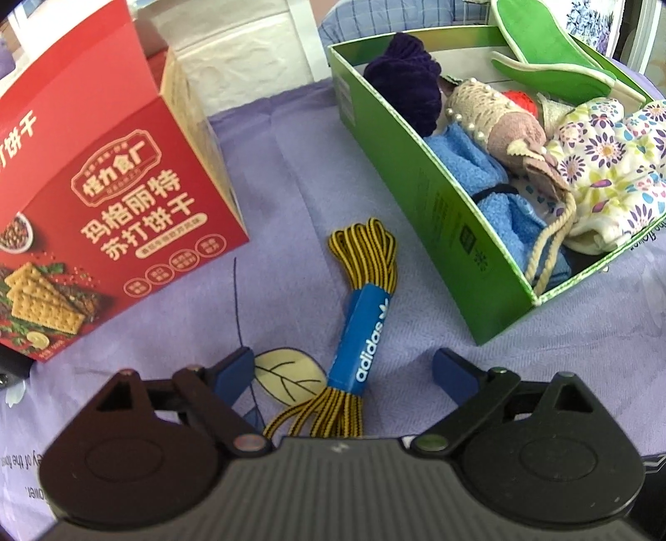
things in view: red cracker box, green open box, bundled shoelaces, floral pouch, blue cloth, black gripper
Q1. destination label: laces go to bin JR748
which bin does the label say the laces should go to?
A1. bin JR748

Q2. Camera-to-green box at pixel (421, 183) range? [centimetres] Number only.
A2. 14.1

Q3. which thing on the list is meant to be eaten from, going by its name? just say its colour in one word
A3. red

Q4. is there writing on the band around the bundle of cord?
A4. yes, it says adidas

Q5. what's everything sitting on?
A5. it's all on a light purple cloth with some printed designs and text.

